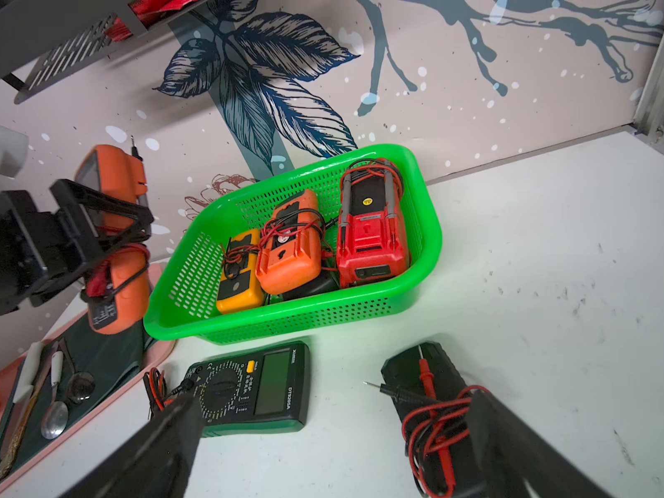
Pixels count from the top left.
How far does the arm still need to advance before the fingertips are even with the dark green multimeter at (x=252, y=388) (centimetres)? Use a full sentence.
The dark green multimeter at (x=252, y=388) lies ahead of the gripper tips, along the gripper axis, by 15.3 cm.
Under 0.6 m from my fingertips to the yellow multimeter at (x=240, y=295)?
yes
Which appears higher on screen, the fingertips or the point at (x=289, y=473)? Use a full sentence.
The fingertips are higher in the photo.
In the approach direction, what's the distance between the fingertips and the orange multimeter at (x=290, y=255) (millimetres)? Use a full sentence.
The approach-axis offset between the TCP and the orange multimeter at (x=290, y=255) is 235 mm.
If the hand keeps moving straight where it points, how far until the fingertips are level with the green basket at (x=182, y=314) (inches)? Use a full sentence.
The gripper's remaining advance to be level with the green basket at (x=182, y=314) is 9.8 in.
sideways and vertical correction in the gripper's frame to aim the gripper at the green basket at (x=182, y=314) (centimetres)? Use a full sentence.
In the gripper's frame, pointing the fingers straight at the green basket at (x=182, y=314) calls for a shift of 21.5 cm to the left and 16.8 cm down.
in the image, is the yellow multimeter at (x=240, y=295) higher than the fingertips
Yes.
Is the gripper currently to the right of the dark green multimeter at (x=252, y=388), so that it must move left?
yes
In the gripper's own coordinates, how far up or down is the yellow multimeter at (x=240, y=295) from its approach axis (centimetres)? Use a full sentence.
The up/down offset of the yellow multimeter at (x=240, y=295) from the tool axis, in gripper coordinates, is 15.0 cm down.
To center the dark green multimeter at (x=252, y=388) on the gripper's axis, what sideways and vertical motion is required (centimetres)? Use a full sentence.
To center the dark green multimeter at (x=252, y=388) on the tool axis, the gripper moves 9.3 cm to the left and 18.7 cm down.
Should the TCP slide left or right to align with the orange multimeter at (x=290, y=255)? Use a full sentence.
Relative to the end effector, the orange multimeter at (x=290, y=255) falls on the left.
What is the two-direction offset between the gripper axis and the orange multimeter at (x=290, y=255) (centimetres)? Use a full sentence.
The alignment correction needed for the orange multimeter at (x=290, y=255) in the gripper's frame is 5.3 cm to the left and 7.1 cm down.
